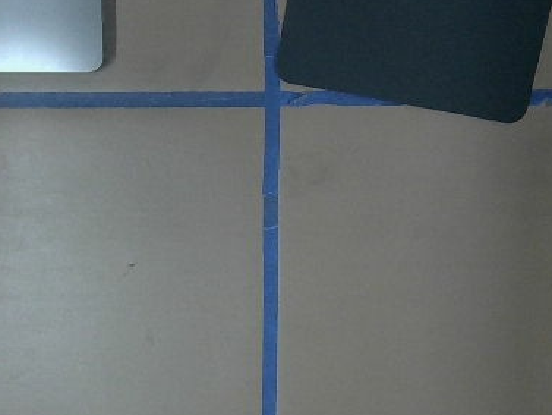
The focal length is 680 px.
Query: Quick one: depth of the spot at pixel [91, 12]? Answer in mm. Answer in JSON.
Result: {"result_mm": 425}
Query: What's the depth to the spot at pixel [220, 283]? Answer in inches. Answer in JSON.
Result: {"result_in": 18.1}
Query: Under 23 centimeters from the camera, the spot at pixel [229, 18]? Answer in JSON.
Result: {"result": false}
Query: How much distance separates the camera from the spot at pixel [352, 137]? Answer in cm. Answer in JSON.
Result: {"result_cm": 45.0}
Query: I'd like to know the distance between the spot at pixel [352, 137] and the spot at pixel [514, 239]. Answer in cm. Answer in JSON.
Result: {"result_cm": 13.0}
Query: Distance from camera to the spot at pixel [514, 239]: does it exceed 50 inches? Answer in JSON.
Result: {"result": false}
